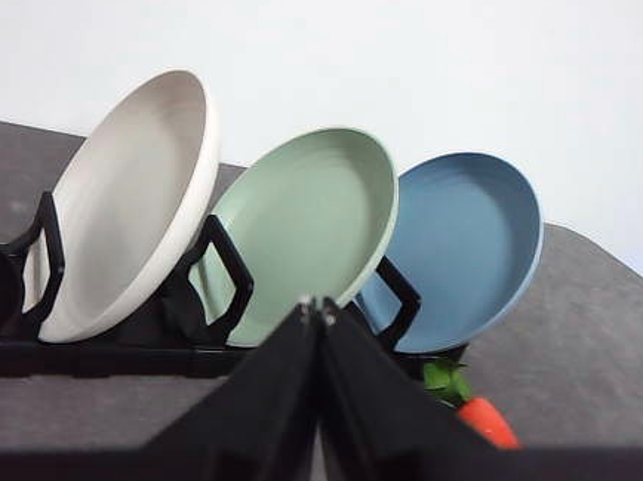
the green plate at (307, 213) camera range = 0.566 m
sideways alignment to the green plate at (307, 213) = left 0.008 m
